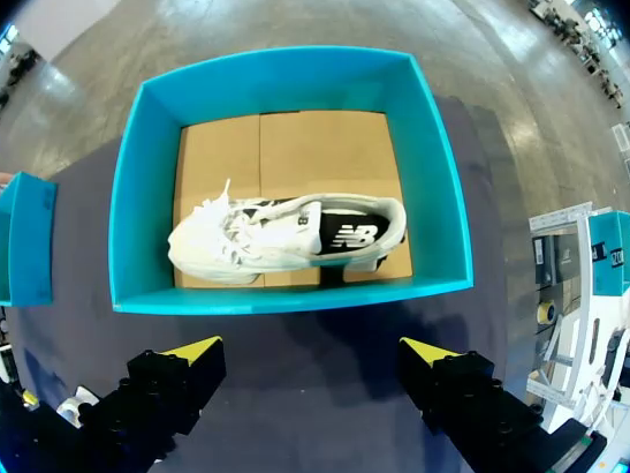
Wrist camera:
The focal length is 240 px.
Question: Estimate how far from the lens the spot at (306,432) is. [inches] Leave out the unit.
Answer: 11.5

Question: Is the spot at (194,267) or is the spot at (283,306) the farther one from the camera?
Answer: spot at (194,267)

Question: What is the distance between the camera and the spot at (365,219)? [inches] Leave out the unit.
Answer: 11.5

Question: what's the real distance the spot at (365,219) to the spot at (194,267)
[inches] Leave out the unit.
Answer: 8.3

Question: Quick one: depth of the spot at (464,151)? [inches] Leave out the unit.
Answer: 14.6

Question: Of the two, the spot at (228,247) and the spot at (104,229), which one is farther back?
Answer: spot at (104,229)

